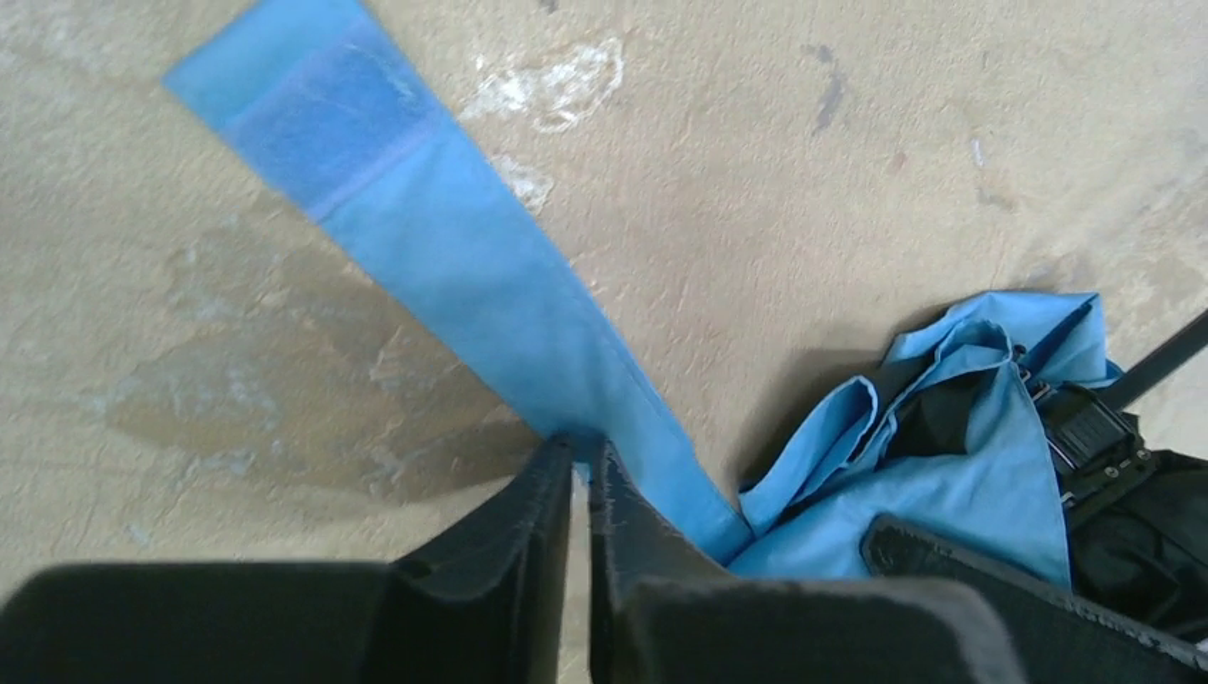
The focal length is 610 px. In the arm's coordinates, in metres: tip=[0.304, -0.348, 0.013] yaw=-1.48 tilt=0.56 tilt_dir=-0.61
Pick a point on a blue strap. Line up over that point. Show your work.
Blue strap: pixel (304, 86)
Where the gripper would land: (577, 442)
Gap right in the picture ≈ -0.047 m
Gap up in the picture ≈ 0.081 m
Picture right, in the arm's axes = (cos(yaw), sin(yaw)) = (cos(-1.48), sin(-1.48)) = (0.091, -0.996)
Picture up, in the arm's axes = (-sin(yaw), cos(yaw)) = (0.996, 0.091)
Move = gap right × picture right + gap up × picture up = -0.047 × (0.091, -0.996) + 0.081 × (0.996, 0.091) = (0.076, 0.054) m
Goal = tip + move = (0.304, -0.348) + (0.076, 0.054) = (0.380, -0.294) m
Length of the move = √(0.076² + 0.054²) = 0.093 m
Lined up before the move (within 0.02 m)? 0.093 ≥ 0.02, so no
